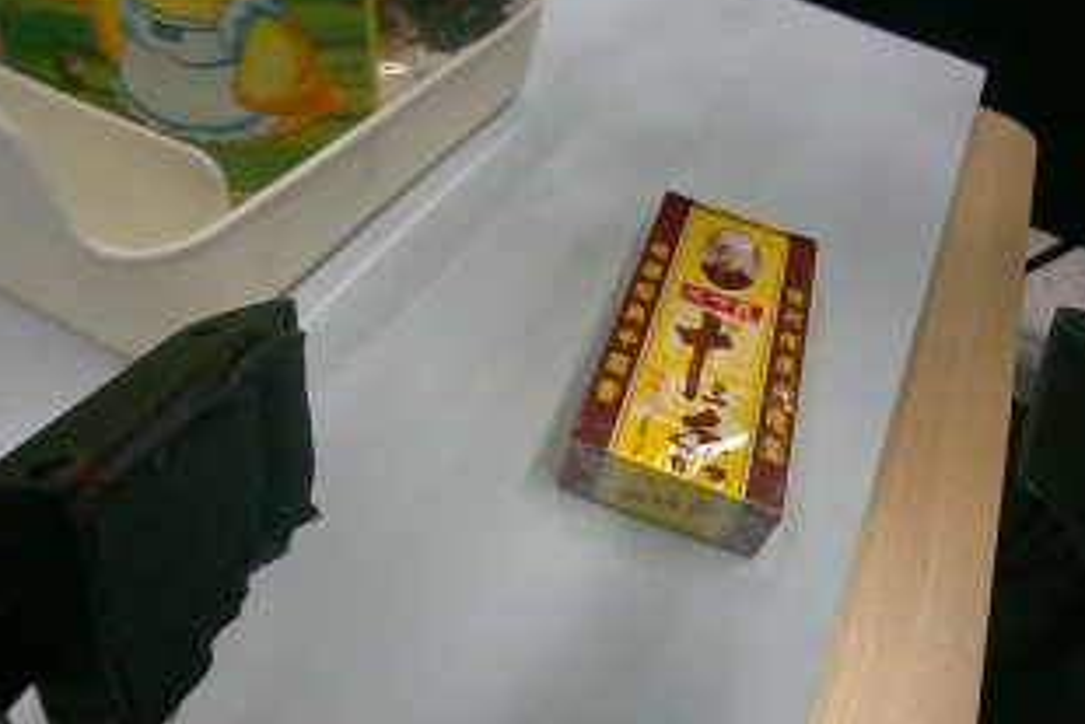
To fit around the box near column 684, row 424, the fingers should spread 0.058 m.
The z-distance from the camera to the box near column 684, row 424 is 0.207 m.
